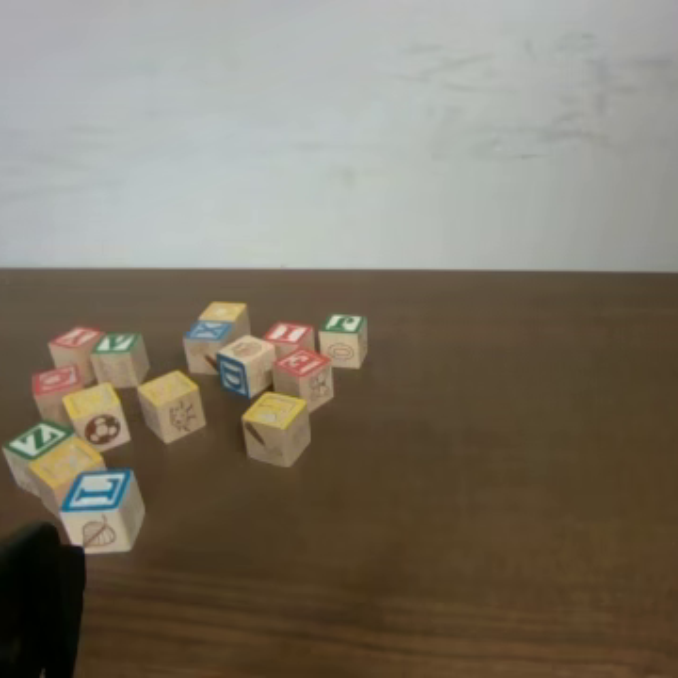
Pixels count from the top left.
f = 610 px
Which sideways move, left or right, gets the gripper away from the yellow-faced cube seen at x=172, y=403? right
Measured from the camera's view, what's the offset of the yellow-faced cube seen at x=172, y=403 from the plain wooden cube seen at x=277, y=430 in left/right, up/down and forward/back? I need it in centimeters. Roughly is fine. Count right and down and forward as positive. -7, -1, +3
